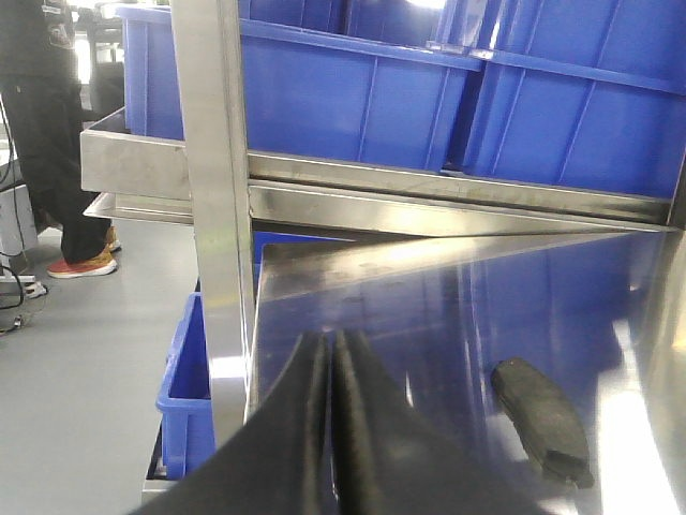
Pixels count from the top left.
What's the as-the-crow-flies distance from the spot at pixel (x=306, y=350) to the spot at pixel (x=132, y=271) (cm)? 237.7 cm
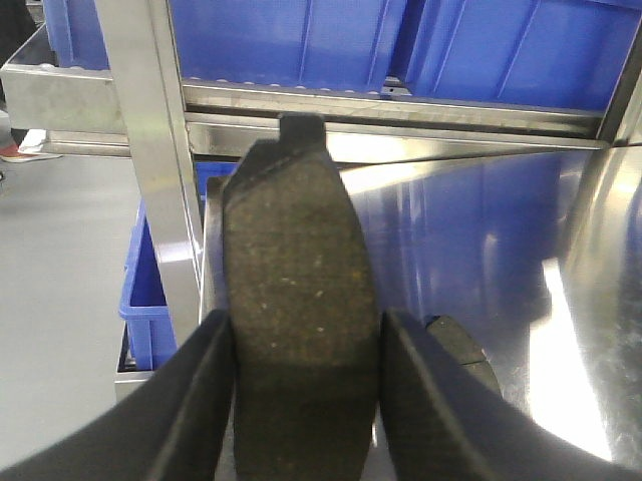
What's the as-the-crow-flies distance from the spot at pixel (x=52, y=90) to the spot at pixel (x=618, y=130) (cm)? 70.6 cm
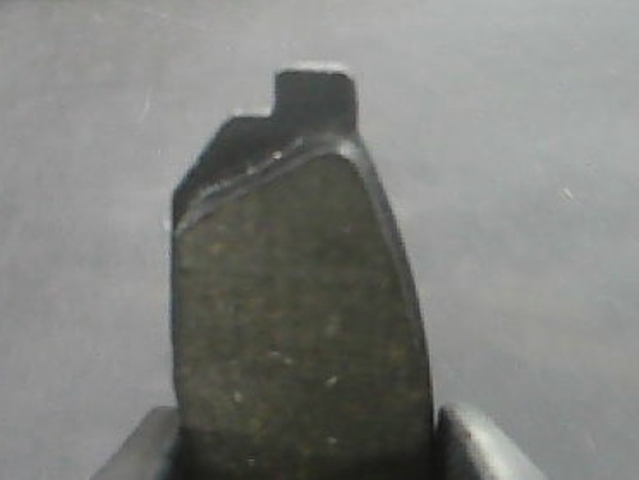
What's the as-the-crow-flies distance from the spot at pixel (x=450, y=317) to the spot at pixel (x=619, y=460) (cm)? 12.0 cm
